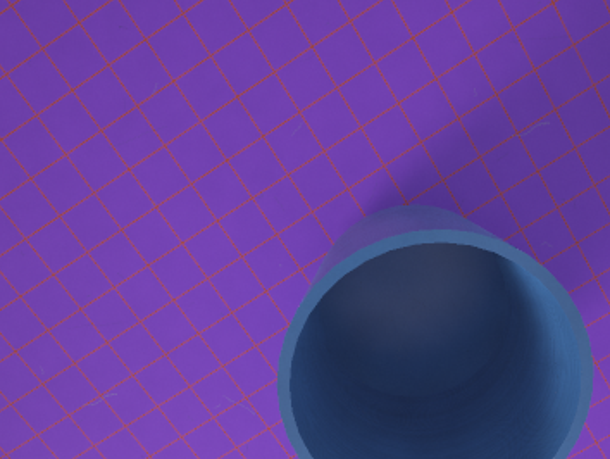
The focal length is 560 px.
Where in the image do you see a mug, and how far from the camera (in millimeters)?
(433, 373), 208 millimeters

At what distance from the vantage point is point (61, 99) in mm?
218

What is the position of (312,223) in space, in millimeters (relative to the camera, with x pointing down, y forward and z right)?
(-2, 212, 4)

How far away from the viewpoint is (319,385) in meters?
0.173

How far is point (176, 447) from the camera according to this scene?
22.8cm

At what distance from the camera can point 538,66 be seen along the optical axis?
196mm

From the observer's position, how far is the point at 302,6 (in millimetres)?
204

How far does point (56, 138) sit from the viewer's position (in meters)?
0.220

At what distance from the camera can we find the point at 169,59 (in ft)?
0.695

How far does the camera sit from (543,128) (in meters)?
0.198
